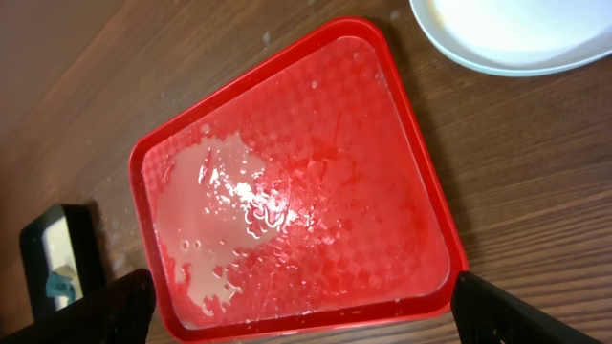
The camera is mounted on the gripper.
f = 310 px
**Question:** Which side would I find the white plate at (507, 37) on relative to my fingers, left or right?
**Answer:** right

**Question:** Range to the white plate at (507, 37)? In m, please. Leave out the unit.
**Answer:** 0.257

